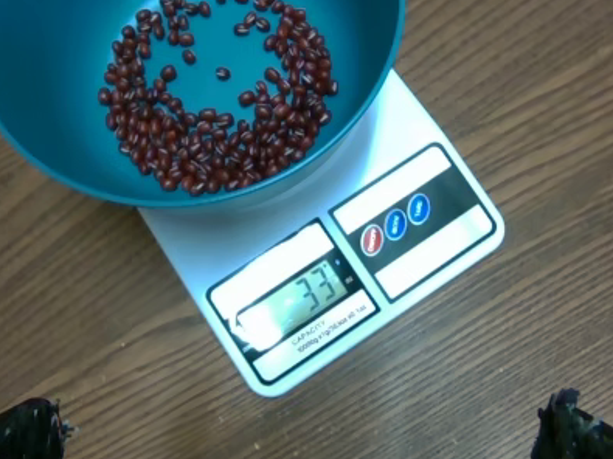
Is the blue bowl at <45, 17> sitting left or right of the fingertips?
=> Left
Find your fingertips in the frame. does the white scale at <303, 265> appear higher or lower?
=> Higher
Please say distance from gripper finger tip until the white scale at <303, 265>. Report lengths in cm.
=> 15.7 cm
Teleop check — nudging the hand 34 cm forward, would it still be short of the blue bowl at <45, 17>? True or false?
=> False
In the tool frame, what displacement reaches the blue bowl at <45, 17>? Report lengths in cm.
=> Left 11.6 cm; up 6.8 cm; forward 17.4 cm
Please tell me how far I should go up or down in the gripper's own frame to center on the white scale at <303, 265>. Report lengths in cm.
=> Down 4.4 cm
